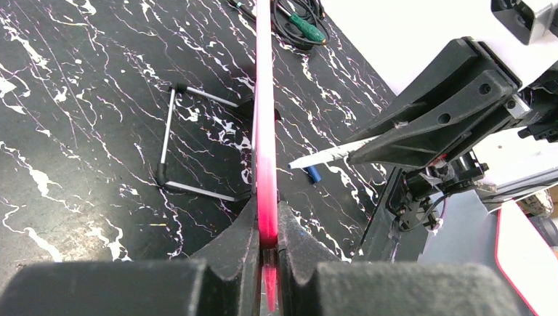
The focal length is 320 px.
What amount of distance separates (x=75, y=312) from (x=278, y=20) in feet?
2.245

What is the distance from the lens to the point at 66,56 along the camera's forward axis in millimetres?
362

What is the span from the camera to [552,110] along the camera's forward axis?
30.2 centimetres

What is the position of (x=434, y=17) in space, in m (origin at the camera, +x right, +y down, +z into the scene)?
(0.350, -0.315, 0.713)

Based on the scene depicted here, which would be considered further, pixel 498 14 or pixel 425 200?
pixel 425 200

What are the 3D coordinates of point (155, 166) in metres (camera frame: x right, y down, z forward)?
(-0.145, 0.010, 0.366)

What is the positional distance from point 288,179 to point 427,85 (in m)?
0.263

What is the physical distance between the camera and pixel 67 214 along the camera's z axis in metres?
0.294

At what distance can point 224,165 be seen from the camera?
16.63 inches

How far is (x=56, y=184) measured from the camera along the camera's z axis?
300 mm

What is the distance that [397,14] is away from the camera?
0.747 m

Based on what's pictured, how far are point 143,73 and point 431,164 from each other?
0.362 metres

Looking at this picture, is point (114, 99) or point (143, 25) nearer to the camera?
point (114, 99)

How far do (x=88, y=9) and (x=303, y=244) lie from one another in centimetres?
46.2

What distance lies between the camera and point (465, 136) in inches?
10.45

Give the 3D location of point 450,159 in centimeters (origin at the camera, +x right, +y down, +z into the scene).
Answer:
(15.4, 0.1, 28.4)

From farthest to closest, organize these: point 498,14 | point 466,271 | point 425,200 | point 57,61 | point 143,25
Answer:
point 425,200
point 143,25
point 57,61
point 498,14
point 466,271

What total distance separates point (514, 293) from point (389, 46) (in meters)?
0.654

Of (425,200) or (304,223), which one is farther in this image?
(425,200)

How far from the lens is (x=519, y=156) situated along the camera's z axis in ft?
2.505

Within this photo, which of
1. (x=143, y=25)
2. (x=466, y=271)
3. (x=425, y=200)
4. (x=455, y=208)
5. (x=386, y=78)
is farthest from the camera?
(x=386, y=78)

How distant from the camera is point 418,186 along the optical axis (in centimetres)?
61.6

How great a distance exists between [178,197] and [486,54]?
0.326 metres
